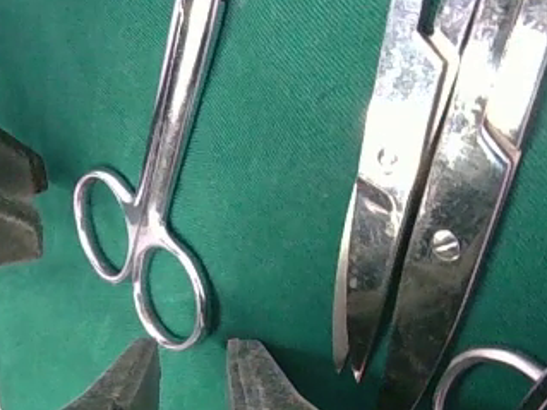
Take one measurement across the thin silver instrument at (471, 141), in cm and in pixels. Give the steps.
Real size ≈ 1.1 cm
Endpoints: (443, 132), (518, 157)
Size in the image = √((518 - 443)² + (157 - 132)²) = 79 px
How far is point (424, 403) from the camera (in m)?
0.117
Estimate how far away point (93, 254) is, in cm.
18.4
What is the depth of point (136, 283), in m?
0.171
